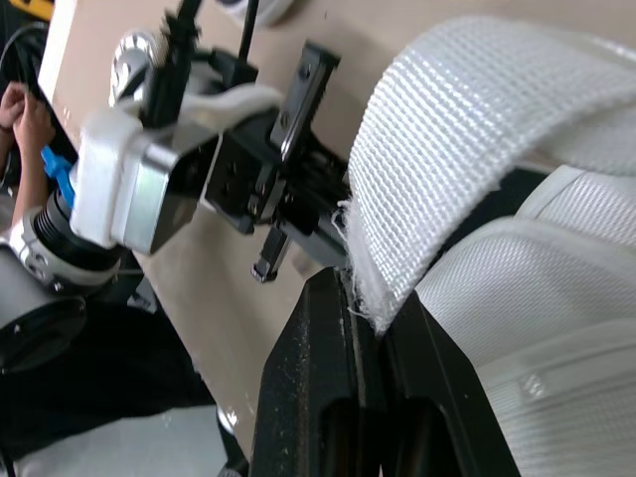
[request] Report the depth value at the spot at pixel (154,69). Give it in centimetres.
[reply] Approx. 12.1 centimetres.
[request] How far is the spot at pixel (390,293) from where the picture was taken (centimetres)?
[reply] Approx. 6.5 centimetres.
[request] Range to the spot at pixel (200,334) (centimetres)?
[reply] Approx. 29.3 centimetres.
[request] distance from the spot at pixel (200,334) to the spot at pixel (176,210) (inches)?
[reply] Approx. 7.1 inches.
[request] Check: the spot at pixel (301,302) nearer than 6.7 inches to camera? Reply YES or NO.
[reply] YES.
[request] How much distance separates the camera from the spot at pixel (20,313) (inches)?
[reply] Approx. 9.0 inches.
